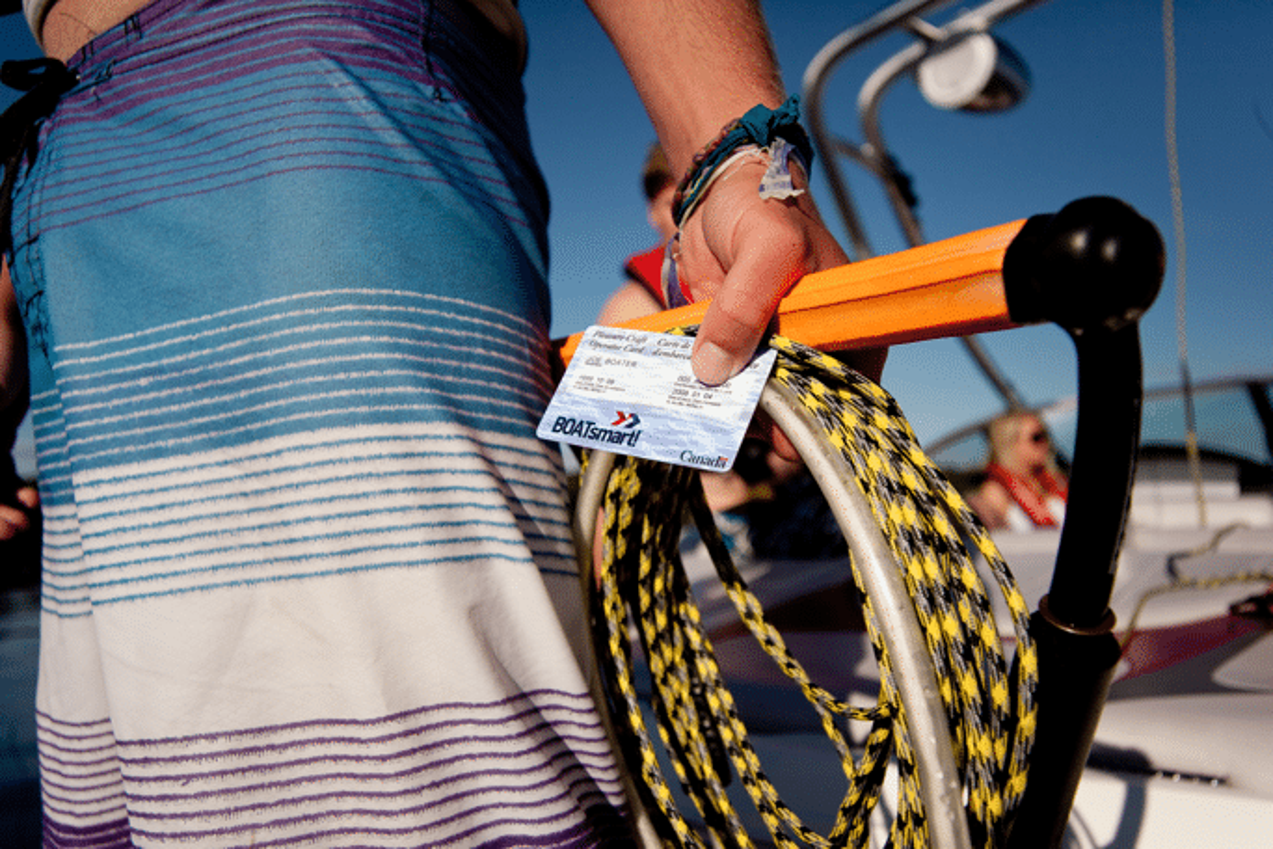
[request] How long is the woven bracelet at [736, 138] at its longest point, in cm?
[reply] 7 centimetres.
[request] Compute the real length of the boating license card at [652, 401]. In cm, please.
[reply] 9 centimetres.
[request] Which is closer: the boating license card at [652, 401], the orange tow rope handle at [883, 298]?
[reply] The orange tow rope handle.
